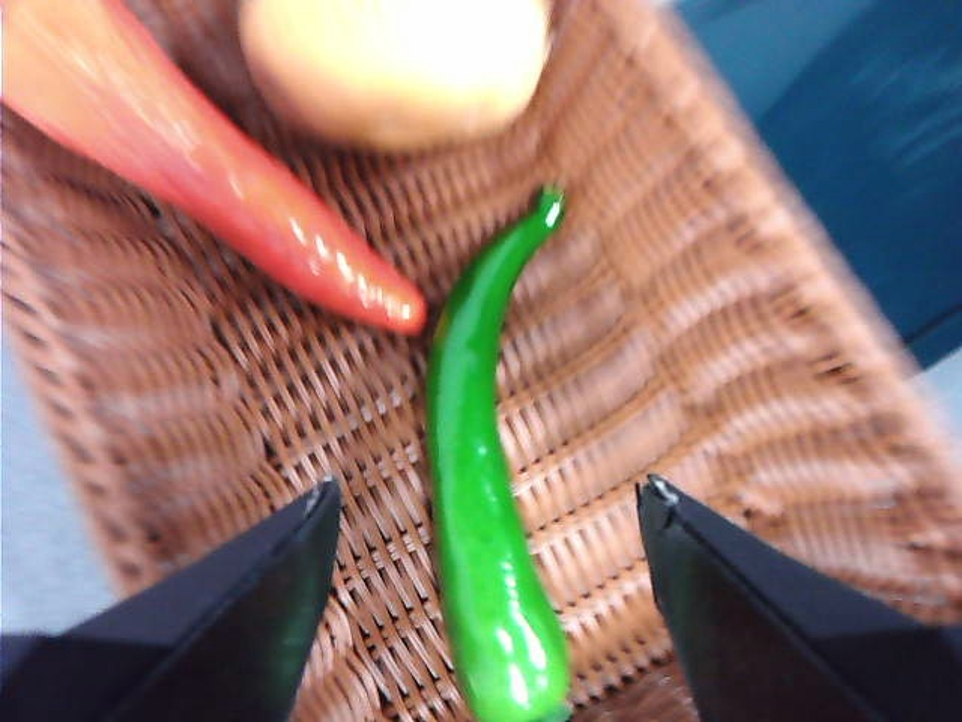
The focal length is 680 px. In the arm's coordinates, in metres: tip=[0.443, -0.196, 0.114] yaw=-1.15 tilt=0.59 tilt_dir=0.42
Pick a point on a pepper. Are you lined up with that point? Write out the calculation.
Pepper: pixel (484, 519)
Where the gripper would land: (493, 508)
Error right in the picture ≈ -0.003 m
Error up in the picture ≈ -0.003 m
Picture right, in the arm's axes = (cos(yaw), sin(yaw)) = (cos(-1.15), sin(-1.15)) = (0.408, -0.913)
Picture up, in the arm's axes = (-sin(yaw), cos(yaw)) = (0.913, 0.408)
Move = error right × picture right + error up × picture up = -0.003 × (0.408, -0.913) + (-0.003) × (0.913, 0.408) = (-0.004, 0.002) m
Target = tip + move = (0.443, -0.196) + (-0.004, 0.002) = (0.439, -0.194) m
Distance to move = √((-0.004)² + 0.002²) = 0.004 m
Lined up (within 0.02 m)? 0.004 < 0.02, so yes
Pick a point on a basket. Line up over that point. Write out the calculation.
Basket: pixel (707, 453)
Where the gripper would land: (493, 508)
Error right in the picture ≈ 0.072 m
Error up in the picture ≈ 0.018 m
Picture right, in the arm's axes = (cos(yaw), sin(yaw)) = (cos(-1.15), sin(-1.15)) = (0.408, -0.913)
Picture up, in the arm's axes = (-sin(yaw), cos(yaw)) = (0.913, 0.408)
Move = error right × picture right + error up × picture up = 0.072 × (0.408, -0.913) + 0.018 × (0.913, 0.408) = (0.046, -0.058) m
Target = tip + move = (0.443, -0.196) + (0.046, -0.058) = (0.489, -0.254) m
Distance to move = √(0.046² + (-0.058)²) = 0.074 m
Lined up before moving (within 0.02 m)? 0.074 ≥ 0.02, so no
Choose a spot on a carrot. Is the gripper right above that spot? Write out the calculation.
Carrot: pixel (227, 167)
Where the gripper would land: (493, 508)
Error right in the picture ≈ -0.077 m
Error up in the picture ≈ 0.098 m
Picture right, in the arm's axes = (cos(yaw), sin(yaw)) = (cos(-1.15), sin(-1.15)) = (0.408, -0.913)
Picture up, in the arm's axes = (-sin(yaw), cos(yaw)) = (0.913, 0.408)
Move = error right × picture right + error up × picture up = -0.077 × (0.408, -0.913) + 0.098 × (0.913, 0.408) = (0.058, 0.110) m
Target = tip + move = (0.443, -0.196) + (0.058, 0.110) = (0.501, -0.086) m
Distance to move = √(0.058² + 0.110²) = 0.124 m
Lined up (within 0.02 m)? 0.124 ≥ 0.02, so no
